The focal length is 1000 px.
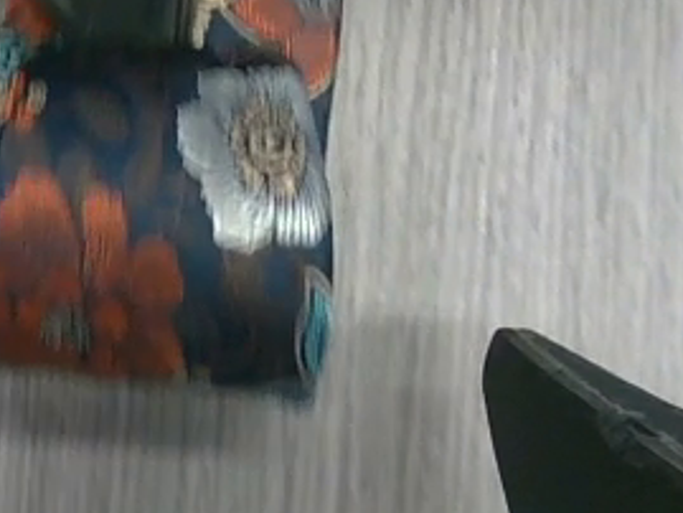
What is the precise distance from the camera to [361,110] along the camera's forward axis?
0.597 ft

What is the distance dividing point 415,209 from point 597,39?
0.046 meters

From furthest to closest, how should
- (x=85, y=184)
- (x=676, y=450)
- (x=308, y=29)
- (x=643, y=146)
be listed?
(x=643, y=146)
(x=308, y=29)
(x=85, y=184)
(x=676, y=450)

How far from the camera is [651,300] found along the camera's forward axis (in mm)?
186

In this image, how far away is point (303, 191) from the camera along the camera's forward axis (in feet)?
0.426

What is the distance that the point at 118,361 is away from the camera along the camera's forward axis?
13.0 centimetres

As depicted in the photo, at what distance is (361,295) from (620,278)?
4.7 cm

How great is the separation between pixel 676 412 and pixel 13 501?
112mm

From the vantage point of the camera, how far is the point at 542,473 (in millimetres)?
134

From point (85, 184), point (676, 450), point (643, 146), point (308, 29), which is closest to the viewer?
point (676, 450)

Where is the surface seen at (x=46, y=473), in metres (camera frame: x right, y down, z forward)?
(-0.052, 0.038, 0.171)

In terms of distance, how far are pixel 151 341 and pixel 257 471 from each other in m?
0.055

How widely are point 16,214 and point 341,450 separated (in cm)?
7.9

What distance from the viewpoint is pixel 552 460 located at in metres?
0.129

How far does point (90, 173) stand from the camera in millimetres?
125

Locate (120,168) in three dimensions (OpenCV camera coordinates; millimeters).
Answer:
(-28, -11, 126)

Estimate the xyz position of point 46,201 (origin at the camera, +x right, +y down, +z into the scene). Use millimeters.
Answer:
(-38, -7, 124)

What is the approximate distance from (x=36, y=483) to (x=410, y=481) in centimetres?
6.6

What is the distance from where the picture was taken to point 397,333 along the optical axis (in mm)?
180

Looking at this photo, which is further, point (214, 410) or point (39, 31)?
point (214, 410)

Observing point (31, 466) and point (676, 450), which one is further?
point (31, 466)

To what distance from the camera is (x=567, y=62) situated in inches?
7.36

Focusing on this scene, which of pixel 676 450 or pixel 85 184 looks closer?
pixel 676 450
